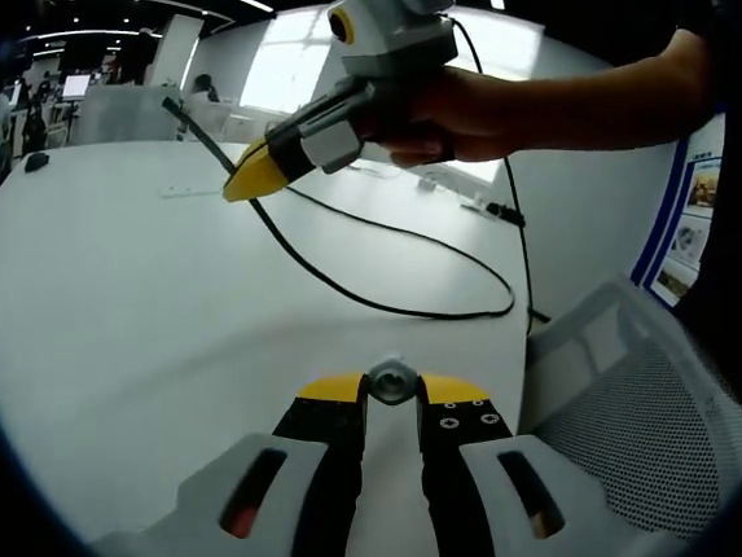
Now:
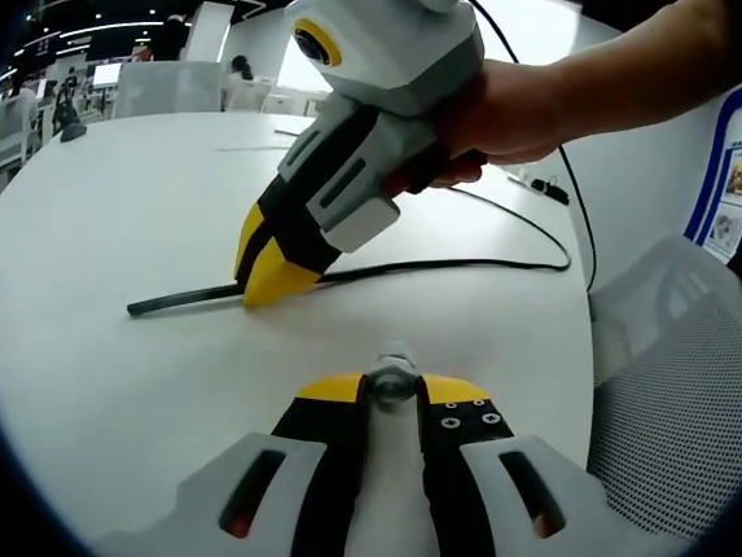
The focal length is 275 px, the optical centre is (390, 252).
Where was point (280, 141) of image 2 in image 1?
hidden
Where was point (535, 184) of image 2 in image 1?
[490, 208]
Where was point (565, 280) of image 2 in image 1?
[502, 326]
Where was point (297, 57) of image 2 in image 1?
[260, 77]
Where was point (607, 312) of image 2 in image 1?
[543, 358]
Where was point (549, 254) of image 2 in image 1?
[493, 296]
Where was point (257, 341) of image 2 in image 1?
[197, 416]
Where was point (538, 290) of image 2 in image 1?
[467, 345]
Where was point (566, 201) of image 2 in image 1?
[520, 224]
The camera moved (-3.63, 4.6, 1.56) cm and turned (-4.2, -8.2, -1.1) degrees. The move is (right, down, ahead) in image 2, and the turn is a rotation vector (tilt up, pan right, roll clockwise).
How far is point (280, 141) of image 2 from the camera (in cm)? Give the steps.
Same point in image 1: hidden, so can't triangulate
Estimated depth ~ 53.8 cm
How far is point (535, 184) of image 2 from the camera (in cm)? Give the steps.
Same point in image 1: (490, 208)
Lens distortion: too large to triangulate
Estimated depth ~ 153.7 cm
